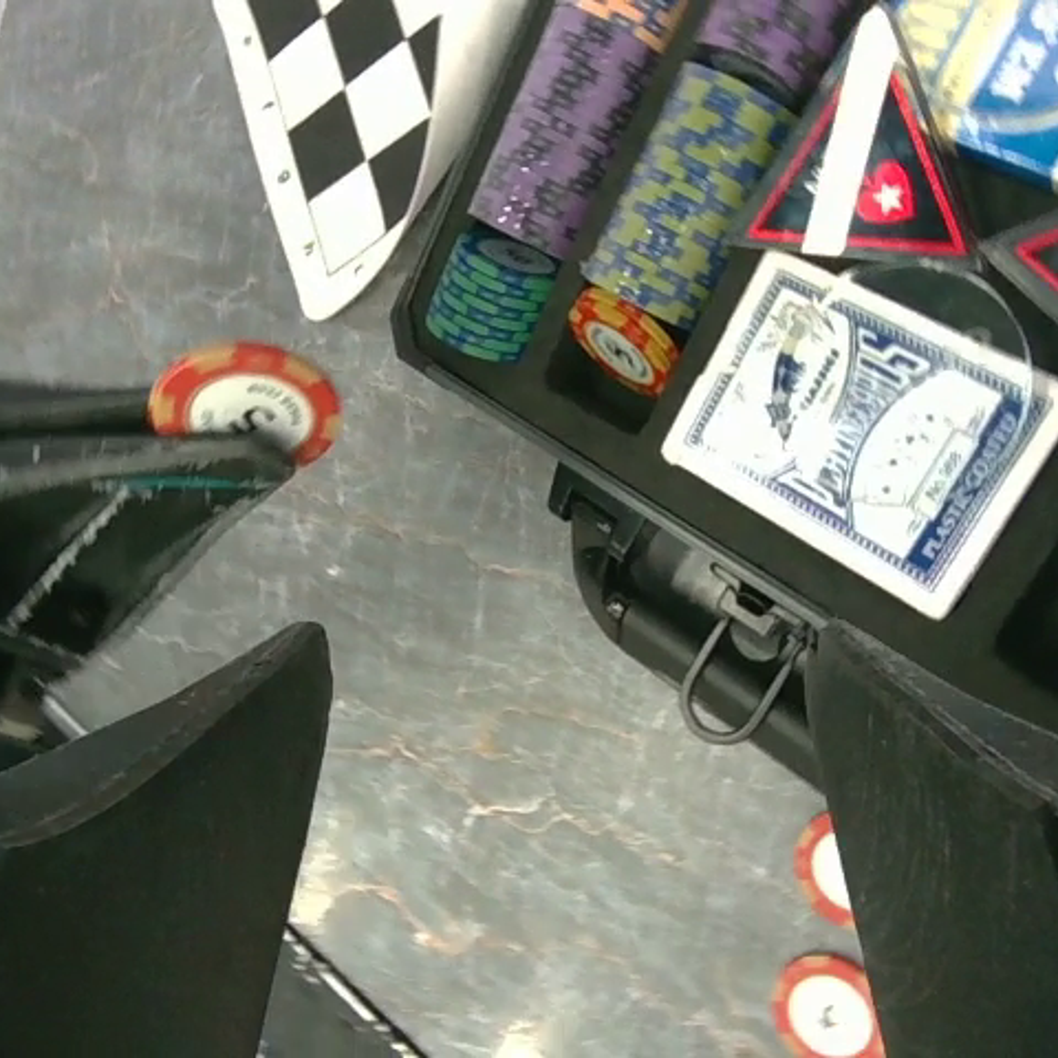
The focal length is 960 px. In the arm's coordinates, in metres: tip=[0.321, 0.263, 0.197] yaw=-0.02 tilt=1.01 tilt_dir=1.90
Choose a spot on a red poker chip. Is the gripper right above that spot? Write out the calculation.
Red poker chip: at (241, 386)
Spot straight below the gripper: (846, 599)
Error right in the image ≈ -0.089 m
Error up in the image ≈ 0.050 m
Image right, in the arm's axes = (cos(yaw), sin(yaw)) = (cos(-0.02), sin(-0.02)) = (1.000, -0.020)
Image up, in the arm's axes = (-sin(yaw), cos(yaw)) = (0.020, 1.000)
Move = error right * image right + error up * image up = -0.089 * (1.000, -0.020) + 0.050 * (0.020, 1.000) = (-0.088, 0.052) m
Goal = tip + move = (0.321, 0.263) + (-0.088, 0.052) = (0.233, 0.315) m
Length of the move = sqrt((-0.088)^2 + 0.052^2) = 0.102 m
Lined up (within 0.02 m)? 0.102 >= 0.02, so no
